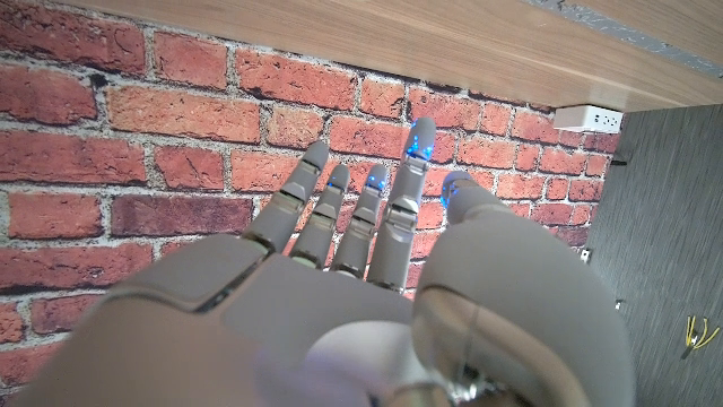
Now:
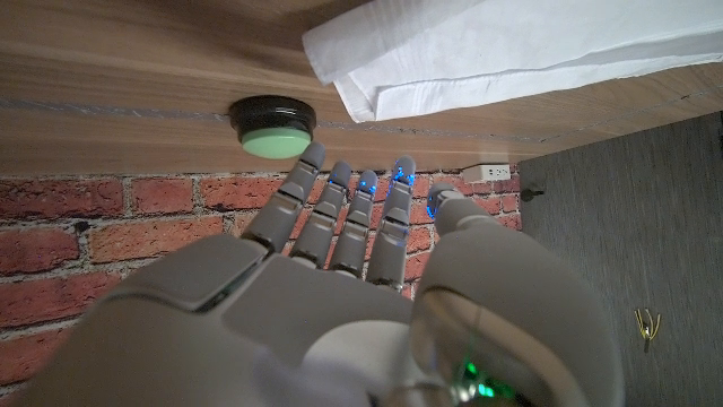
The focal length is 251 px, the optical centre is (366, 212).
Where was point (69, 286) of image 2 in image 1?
[88, 150]
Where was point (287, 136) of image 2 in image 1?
out of view
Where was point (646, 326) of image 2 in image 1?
[696, 334]
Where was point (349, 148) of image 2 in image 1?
[438, 32]
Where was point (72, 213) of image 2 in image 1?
[87, 60]
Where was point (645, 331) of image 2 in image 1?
[692, 340]
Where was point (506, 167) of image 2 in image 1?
[618, 116]
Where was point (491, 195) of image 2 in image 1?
[578, 150]
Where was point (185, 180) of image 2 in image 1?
[218, 47]
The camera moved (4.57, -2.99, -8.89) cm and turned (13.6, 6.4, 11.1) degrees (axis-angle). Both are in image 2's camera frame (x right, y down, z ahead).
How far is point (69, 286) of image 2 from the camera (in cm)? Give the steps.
Same point in image 1: (88, 150)
Lens distortion: small
With the camera's turn undone = (88, 150) rotated by (-13.6, -6.4, -11.1) degrees = (16, 271)
Disparity in x = 16 - 69 = -53 px
Pixels from centre = 16 - 366 = -350 px
Depth = (focal length * move right - pixels from centre * move ahead) / disparity = (251 * 4.57 - (-350) * (-8.89)) / (-53) = (1147.07 - 3111.5) / (-53) = -1964.43 / (-53) = 37.1 cm
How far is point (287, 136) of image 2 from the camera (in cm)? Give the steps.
Same point in image 1: out of view, so can't triangulate
Estimated depth ≈ 24.5 cm
